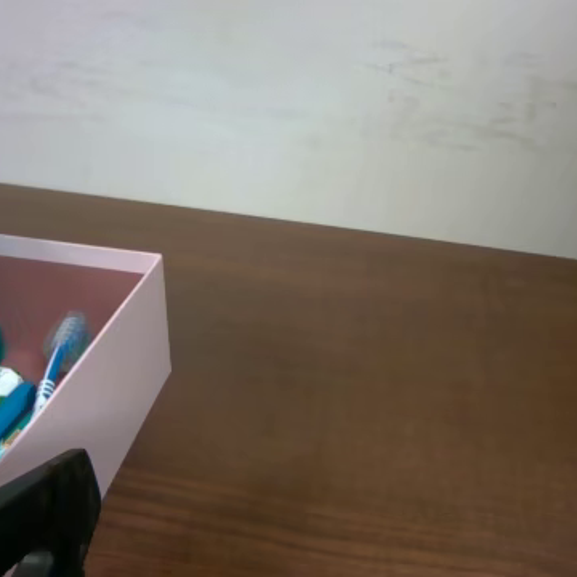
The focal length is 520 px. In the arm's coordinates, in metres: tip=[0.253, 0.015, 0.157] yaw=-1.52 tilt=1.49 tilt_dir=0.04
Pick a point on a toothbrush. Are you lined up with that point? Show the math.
Toothbrush: at (68, 342)
Spot straight below the gripper: below the image
Offset right in the image ≈ -0.158 m
Offset up in the image ≈ 0.194 m
Image right, in the arm's axes = (cos(yaw), sin(yaw)) = (cos(-1.52), sin(-1.52)) = (0.051, -0.999)
Image up, in the arm's axes = (-sin(yaw), cos(yaw)) = (0.999, 0.051)
Move = offset right * image right + offset up * image up = -0.158 * (0.051, -0.999) + 0.194 * (0.999, 0.051) = (0.186, 0.168) m
Goal = tip + move = (0.253, 0.015) + (0.186, 0.168) = (0.439, 0.183) m
Distance to move = sqrt(0.186^2 + 0.168^2) = 0.251 m
Lined up (within 0.02 m)? 0.251 >= 0.02, so no
